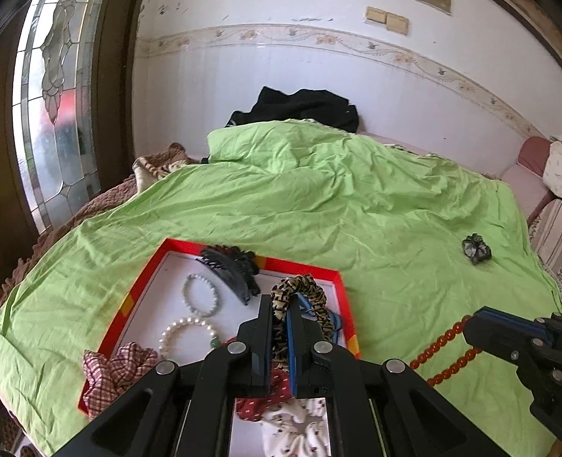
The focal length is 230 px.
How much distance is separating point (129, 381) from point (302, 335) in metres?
0.173

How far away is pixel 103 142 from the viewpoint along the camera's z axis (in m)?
0.712

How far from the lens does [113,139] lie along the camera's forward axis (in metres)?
0.765

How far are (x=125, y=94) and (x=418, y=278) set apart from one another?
1.204m

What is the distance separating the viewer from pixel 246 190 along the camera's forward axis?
0.499 meters

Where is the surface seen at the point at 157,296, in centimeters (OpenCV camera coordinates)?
(-15.5, 8.3, 25.2)

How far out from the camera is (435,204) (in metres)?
0.549

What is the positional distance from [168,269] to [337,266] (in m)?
0.266

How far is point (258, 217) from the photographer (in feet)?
1.512

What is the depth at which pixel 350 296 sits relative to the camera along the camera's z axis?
327 mm

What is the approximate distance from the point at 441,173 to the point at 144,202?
2.558ft

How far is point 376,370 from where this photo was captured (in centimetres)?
6.4

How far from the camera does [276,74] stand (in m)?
0.743

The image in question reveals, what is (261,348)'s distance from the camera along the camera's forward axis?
7.7 centimetres

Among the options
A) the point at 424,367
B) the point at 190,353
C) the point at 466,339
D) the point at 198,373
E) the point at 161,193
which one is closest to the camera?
the point at 198,373

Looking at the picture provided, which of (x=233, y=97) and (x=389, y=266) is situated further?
(x=233, y=97)

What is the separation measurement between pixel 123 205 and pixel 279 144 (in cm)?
41.3

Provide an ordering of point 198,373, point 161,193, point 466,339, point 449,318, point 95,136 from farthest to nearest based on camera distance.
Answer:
point 95,136 > point 161,193 > point 449,318 > point 466,339 > point 198,373

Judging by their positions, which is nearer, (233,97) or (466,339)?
(466,339)

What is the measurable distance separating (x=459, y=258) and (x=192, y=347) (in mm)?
598

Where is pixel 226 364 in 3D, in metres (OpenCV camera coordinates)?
(-0.018, 0.045, 0.067)

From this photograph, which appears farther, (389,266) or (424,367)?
(389,266)

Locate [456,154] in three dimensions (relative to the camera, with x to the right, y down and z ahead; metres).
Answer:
(0.749, -0.327, 0.749)
